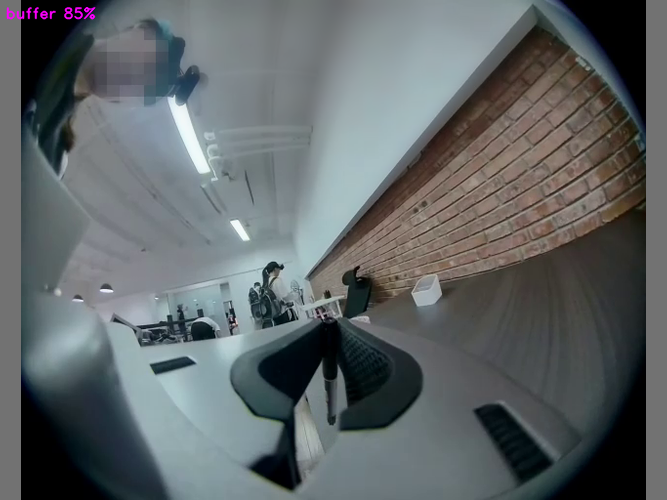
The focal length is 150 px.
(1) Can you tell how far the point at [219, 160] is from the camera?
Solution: 1.59 m
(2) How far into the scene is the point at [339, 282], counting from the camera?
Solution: 2.27 m
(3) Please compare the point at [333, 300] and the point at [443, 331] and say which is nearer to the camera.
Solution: The point at [443, 331]
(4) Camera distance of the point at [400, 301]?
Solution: 0.74 m
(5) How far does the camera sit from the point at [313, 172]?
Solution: 1.89 m
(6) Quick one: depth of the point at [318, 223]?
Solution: 2.16 m
